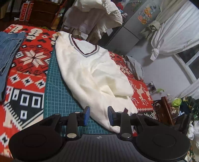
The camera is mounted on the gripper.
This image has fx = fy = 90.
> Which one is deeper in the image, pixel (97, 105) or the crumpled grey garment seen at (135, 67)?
the crumpled grey garment seen at (135, 67)
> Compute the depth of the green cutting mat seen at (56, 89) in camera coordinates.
24.6 centimetres
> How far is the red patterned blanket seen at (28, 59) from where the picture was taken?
23.5 centimetres
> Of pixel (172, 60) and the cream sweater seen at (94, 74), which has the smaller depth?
the cream sweater seen at (94, 74)
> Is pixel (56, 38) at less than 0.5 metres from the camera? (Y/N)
Y
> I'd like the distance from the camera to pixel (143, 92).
54.9 centimetres
